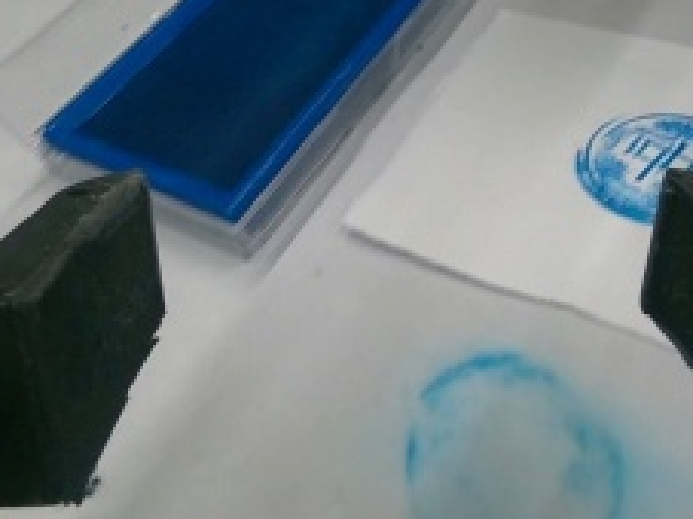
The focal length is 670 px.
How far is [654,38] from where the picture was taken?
0.208 m

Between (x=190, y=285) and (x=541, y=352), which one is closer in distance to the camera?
(x=541, y=352)

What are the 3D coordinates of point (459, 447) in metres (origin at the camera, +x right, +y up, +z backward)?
(0.025, -0.041, -0.146)

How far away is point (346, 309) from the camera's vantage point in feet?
0.565

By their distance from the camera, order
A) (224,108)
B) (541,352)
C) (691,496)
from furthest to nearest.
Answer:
1. (224,108)
2. (541,352)
3. (691,496)

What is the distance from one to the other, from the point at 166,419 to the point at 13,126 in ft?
0.474

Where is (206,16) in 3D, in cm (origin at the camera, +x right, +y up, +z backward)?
(-5.0, 8.7, -23.9)

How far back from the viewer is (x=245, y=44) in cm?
22.5

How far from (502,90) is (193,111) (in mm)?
97

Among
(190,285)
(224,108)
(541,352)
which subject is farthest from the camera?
(224,108)

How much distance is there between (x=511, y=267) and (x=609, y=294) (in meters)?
0.025

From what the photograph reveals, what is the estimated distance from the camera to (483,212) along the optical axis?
7.11 inches

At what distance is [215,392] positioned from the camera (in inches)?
6.52

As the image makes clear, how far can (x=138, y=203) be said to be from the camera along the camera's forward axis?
9.7cm

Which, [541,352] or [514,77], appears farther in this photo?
[514,77]

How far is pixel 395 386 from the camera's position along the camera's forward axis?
157mm

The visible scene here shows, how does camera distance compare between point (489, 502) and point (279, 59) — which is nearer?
point (489, 502)

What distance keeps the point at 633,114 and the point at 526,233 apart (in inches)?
2.12

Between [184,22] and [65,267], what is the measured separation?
18.5 centimetres

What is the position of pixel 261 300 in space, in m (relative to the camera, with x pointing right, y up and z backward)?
(-0.023, -0.011, -0.179)

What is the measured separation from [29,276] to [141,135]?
0.143m

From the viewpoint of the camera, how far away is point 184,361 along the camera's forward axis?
172 millimetres

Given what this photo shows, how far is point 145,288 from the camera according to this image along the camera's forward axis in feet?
0.326
